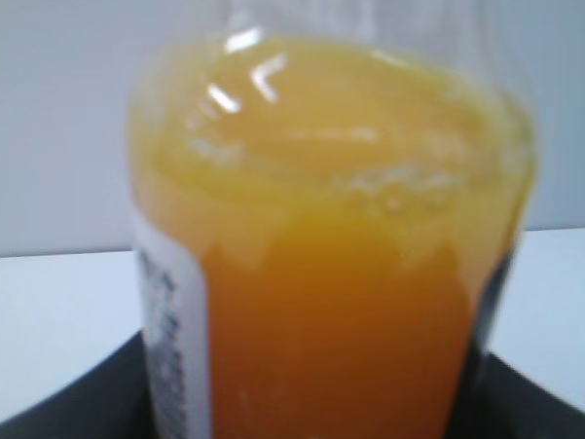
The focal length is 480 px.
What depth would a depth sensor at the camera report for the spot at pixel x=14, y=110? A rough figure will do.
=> 8 in.
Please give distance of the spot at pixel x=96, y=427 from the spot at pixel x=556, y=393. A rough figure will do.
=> 7 in.
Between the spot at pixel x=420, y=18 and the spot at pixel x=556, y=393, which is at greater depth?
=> The spot at pixel x=420, y=18.
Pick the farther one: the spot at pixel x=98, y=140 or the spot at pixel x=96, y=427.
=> The spot at pixel x=98, y=140.
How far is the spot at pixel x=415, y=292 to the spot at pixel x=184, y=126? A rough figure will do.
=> 6 in.
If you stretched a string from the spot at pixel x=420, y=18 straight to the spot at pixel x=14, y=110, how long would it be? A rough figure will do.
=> 7 in.
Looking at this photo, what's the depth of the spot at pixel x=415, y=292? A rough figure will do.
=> 10 in.
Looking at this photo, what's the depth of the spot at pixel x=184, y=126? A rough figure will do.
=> 9 in.
